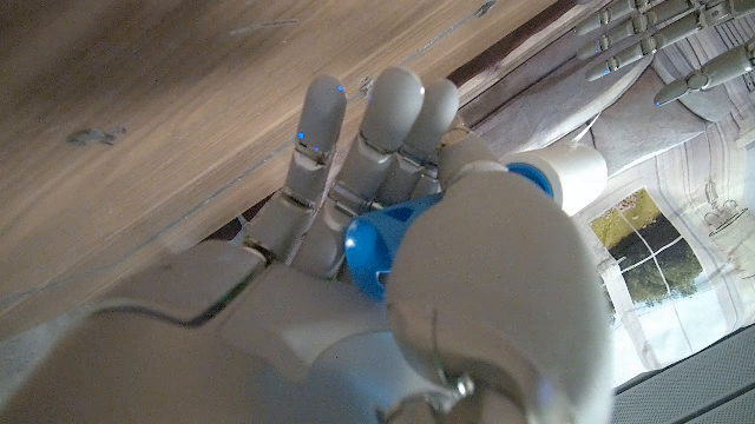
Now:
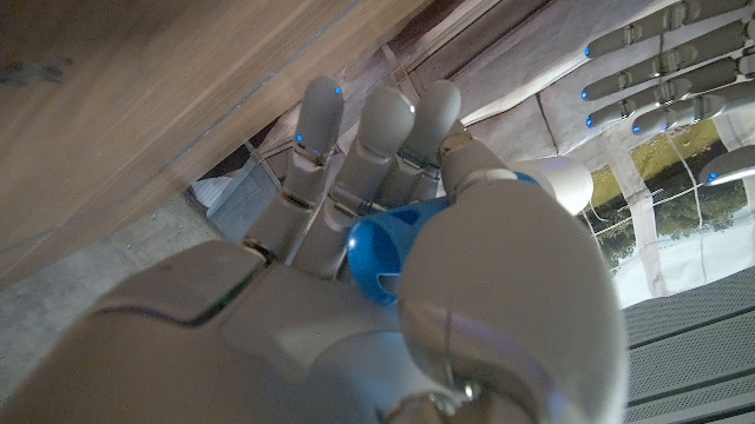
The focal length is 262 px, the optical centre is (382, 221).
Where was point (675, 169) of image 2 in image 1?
[631, 238]
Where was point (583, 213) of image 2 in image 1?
hidden
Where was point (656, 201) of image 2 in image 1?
[623, 269]
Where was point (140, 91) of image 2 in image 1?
[166, 157]
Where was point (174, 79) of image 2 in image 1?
[194, 150]
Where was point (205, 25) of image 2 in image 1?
[230, 111]
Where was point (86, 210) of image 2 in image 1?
[72, 272]
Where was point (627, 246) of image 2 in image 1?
[607, 314]
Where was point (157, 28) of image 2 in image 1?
[194, 110]
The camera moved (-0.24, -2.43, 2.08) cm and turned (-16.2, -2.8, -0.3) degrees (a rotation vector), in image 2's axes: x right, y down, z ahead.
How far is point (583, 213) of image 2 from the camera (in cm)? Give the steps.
Match in image 1: hidden, so can't triangulate
Depth ≈ 57.8 cm
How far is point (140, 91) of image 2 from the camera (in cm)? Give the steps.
Match in image 1: (166, 157)
Lens distortion: small, but non-square pixels can throw off triangulation
Depth ≈ 16.3 cm
